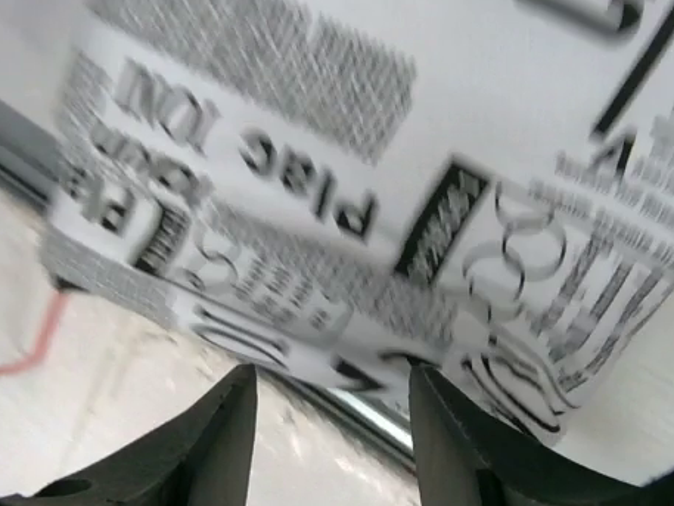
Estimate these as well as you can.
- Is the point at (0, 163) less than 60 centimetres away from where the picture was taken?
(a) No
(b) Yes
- b
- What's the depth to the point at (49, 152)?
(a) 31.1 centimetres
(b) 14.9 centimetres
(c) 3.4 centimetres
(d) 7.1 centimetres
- a
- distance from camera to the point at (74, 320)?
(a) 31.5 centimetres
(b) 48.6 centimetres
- a
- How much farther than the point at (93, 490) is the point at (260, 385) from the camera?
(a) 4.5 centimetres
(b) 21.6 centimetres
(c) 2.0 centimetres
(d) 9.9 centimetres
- b
